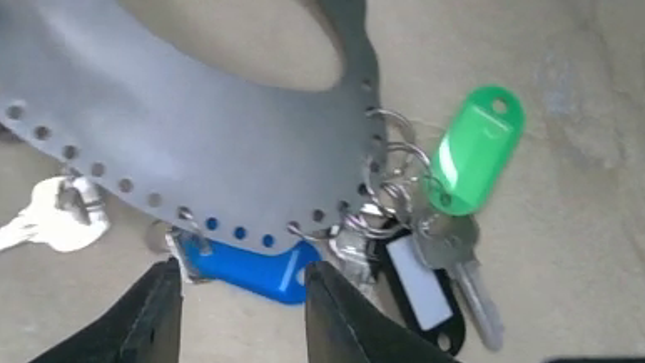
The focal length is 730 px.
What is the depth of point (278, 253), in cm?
22.8
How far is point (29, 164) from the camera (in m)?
0.252
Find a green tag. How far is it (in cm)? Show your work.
Location: (487, 126)
Endpoints: (441, 209), (507, 91)
Apparent size = sqrt((507 - 441)**2 + (209 - 91)**2) = 135 px
True size ~ 4.7 cm
Depth = focal length * true size / apparent size = 730 * 4.7 / 135 = 25.4 cm
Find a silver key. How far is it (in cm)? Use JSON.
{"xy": [448, 235], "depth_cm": 24.4}
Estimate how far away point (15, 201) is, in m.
0.251
